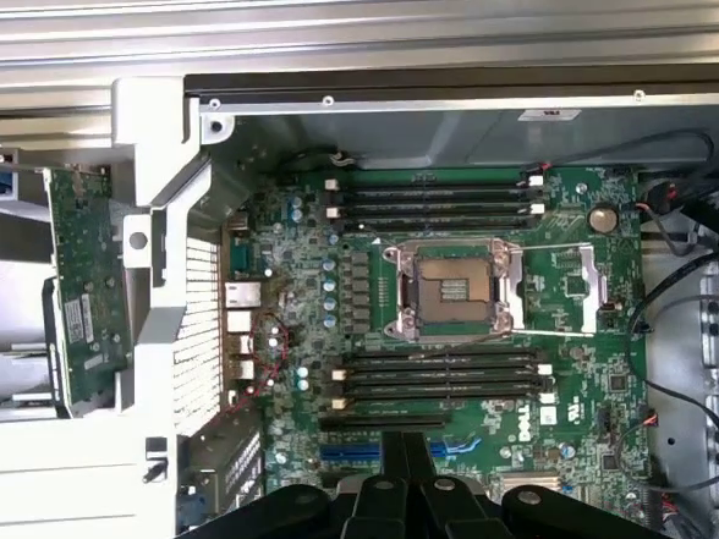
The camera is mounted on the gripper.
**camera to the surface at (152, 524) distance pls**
8.0 in

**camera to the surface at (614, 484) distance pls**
13.8 in

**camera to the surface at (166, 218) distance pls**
8.9 in

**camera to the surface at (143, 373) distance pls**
8.2 in

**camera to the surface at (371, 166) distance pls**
14.0 in

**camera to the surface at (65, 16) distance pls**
15.3 in

